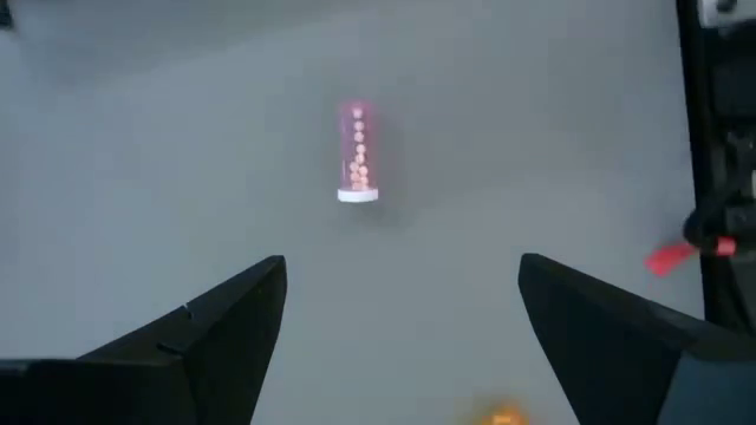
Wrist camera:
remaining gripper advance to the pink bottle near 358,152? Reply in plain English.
In the gripper's forward direction, the gap from the tips to the pink bottle near 358,152 measures 15.2 centimetres.
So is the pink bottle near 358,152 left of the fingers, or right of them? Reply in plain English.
Relative to the gripper, the pink bottle near 358,152 is on the left.
